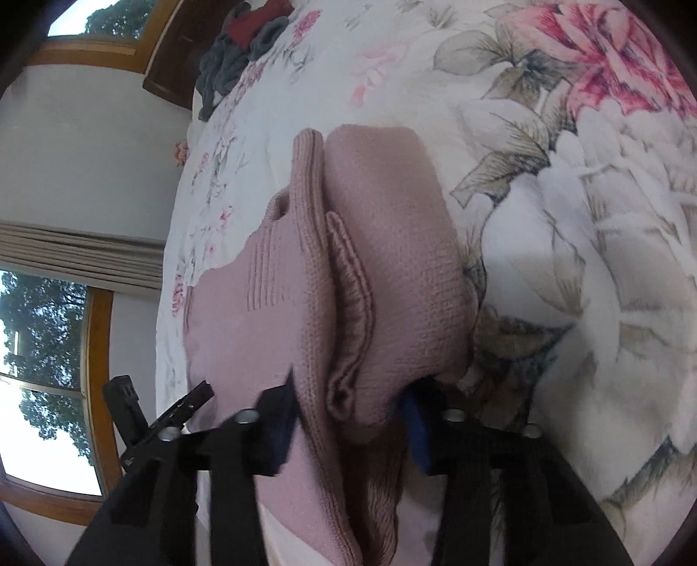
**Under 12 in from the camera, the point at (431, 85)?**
Yes

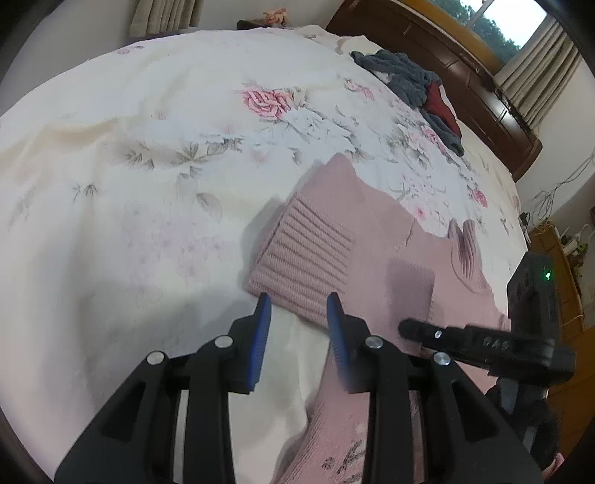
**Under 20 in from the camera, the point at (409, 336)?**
Yes

